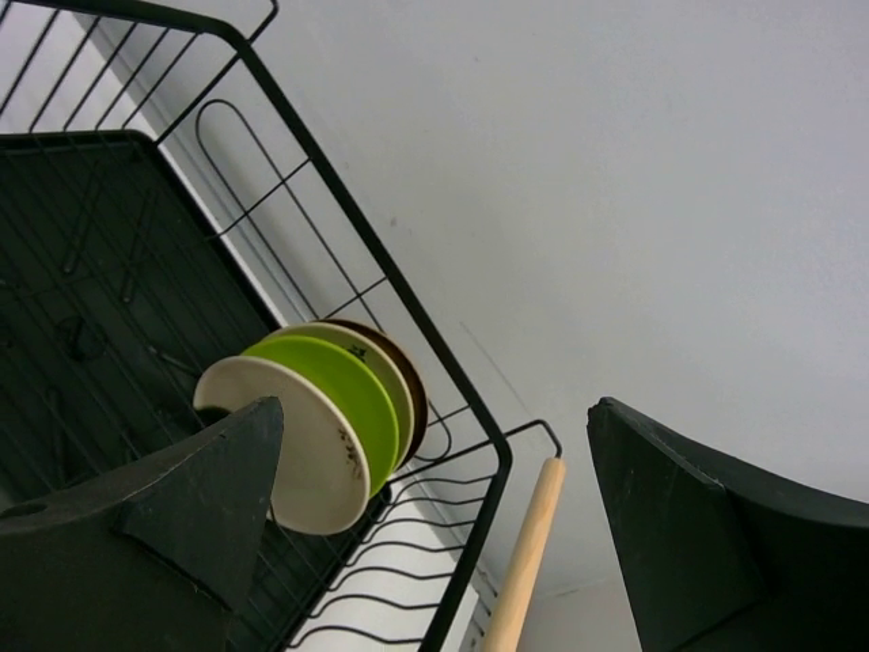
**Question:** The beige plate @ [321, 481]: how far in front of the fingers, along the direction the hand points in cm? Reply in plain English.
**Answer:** Along the gripper's pointing direction, the beige plate @ [321, 481] lies ahead of the fingertips by 9.3cm.

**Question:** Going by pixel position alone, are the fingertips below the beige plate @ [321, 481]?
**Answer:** No.

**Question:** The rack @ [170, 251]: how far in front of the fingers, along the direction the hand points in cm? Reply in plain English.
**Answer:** Along the gripper's pointing direction, the rack @ [170, 251] lies ahead of the fingertips by 28.6cm.

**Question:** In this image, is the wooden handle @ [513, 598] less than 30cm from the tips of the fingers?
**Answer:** Yes.

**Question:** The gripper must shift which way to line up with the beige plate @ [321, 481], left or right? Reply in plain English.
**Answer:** Measured against the claw, the beige plate @ [321, 481] lies left.

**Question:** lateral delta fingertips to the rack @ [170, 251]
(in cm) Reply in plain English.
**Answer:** The off-center distance of the rack @ [170, 251] from the gripper centerline is 23.9cm to the left.

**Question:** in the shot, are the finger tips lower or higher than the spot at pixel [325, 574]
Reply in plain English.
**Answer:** The finger tips are higher in the shot.

